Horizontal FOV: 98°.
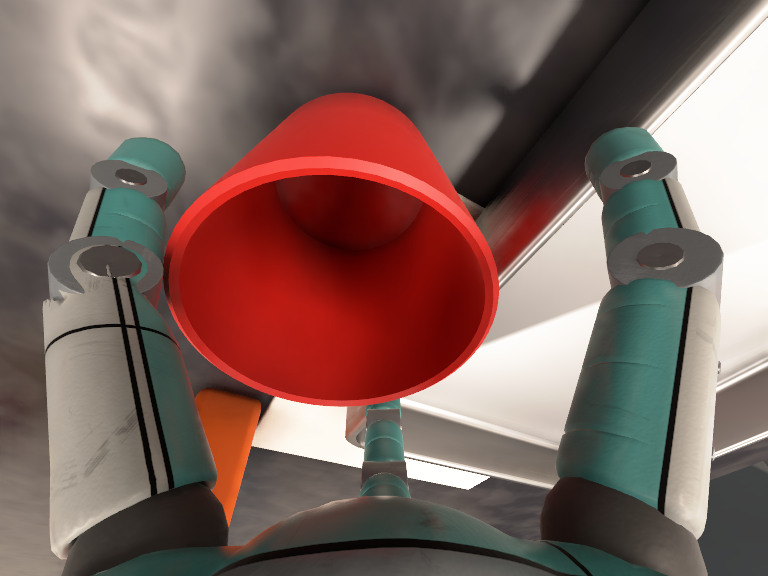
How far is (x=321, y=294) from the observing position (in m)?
0.151

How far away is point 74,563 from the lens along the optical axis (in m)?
0.040

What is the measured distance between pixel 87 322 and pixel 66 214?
0.540ft

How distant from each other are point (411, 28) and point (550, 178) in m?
0.078

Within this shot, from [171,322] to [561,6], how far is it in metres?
0.260

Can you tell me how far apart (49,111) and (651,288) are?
21.8 cm

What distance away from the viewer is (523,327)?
0.222 m

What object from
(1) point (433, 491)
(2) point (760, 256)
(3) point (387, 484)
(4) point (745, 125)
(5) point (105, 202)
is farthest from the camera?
(1) point (433, 491)

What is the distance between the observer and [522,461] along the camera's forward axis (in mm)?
295

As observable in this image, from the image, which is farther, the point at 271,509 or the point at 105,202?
the point at 271,509

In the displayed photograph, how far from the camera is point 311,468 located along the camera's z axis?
36.7 cm

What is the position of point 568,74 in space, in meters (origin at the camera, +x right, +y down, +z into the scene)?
(0.076, -0.088, 0.138)

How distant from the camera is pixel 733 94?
0.137 metres

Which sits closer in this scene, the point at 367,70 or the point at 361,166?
the point at 361,166

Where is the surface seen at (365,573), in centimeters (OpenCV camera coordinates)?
(-0.1, 2.0, 2.3)

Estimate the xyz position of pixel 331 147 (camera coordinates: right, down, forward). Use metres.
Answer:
(-0.011, -0.029, 0.068)

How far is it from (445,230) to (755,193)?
0.549 feet

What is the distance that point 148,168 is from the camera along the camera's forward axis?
0.302 feet

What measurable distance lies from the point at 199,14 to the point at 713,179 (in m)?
0.234

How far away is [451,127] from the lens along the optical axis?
0.489ft

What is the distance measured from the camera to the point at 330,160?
0.063 meters

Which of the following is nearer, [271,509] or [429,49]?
[429,49]

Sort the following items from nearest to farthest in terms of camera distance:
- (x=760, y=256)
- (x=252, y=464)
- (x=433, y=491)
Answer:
(x=760, y=256) → (x=252, y=464) → (x=433, y=491)
